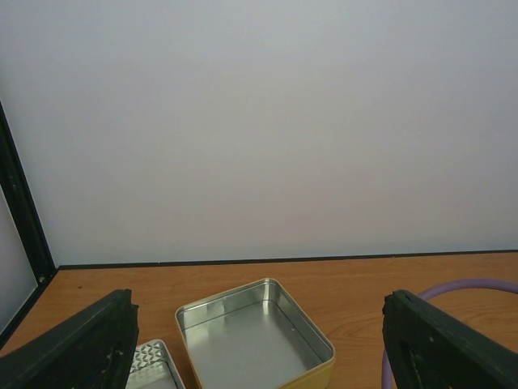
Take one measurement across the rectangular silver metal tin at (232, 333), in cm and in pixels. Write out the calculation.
Actual span ≈ 22.4 cm
Edges: (180, 333), (322, 333)
Apparent span = 322 - 180 = 142 px
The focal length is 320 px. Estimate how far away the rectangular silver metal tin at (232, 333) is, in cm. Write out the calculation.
Distance = focal length * actual span / apparent span = 320 * 22.4 / 142 = 50.5 cm
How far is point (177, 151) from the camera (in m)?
0.60
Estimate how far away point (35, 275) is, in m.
0.66
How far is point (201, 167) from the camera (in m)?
0.61
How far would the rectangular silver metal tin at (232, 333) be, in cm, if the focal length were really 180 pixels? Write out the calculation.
Distance = focal length * actual span / apparent span = 180 * 22.4 / 142 = 28.4 cm
